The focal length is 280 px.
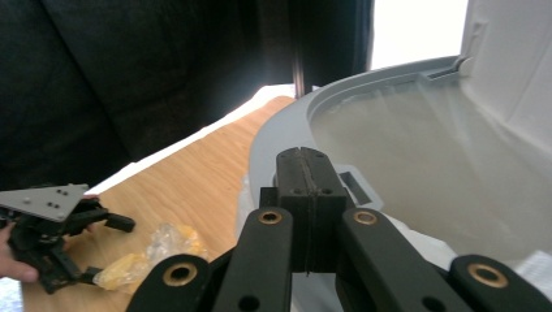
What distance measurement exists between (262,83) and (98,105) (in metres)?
0.853

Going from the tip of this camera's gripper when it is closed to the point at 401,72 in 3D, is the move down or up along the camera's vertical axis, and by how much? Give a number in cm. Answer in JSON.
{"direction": "up", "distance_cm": 6.6}

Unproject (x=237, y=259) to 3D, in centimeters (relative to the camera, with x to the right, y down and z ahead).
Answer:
(-0.8, 2.1, 5.7)

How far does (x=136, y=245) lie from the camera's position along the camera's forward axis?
0.417m

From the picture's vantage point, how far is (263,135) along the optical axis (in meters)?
0.158

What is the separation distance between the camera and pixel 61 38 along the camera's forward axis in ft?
3.176

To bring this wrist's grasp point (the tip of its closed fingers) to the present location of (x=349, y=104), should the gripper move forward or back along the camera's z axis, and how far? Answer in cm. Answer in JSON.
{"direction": "forward", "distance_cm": 8.7}

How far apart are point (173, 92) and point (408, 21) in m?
1.289

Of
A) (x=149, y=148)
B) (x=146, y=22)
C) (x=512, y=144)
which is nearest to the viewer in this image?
(x=512, y=144)

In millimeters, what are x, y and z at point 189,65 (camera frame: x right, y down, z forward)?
(-391, -410, 1284)

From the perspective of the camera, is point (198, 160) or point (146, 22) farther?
point (146, 22)

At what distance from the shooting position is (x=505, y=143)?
0.182m

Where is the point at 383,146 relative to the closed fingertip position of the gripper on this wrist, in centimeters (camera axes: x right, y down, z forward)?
(7.1, -1.4, 9.7)

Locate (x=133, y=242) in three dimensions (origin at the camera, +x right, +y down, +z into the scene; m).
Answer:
(-0.212, 0.130, 0.421)

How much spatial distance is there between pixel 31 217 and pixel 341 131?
0.360m

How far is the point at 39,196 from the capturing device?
319 millimetres

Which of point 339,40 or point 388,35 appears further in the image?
point 388,35

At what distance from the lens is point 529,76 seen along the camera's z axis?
158 millimetres

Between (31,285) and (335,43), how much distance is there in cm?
151.3

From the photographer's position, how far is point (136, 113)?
4.027 feet

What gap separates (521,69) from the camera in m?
0.161

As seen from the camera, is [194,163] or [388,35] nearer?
[194,163]

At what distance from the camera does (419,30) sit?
150.8 cm

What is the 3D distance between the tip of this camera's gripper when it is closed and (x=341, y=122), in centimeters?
9.8

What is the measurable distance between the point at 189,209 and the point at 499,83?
41.8 centimetres

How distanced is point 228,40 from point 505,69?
1.360 meters

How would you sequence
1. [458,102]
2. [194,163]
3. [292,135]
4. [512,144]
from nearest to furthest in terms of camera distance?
[292,135] < [512,144] < [458,102] < [194,163]
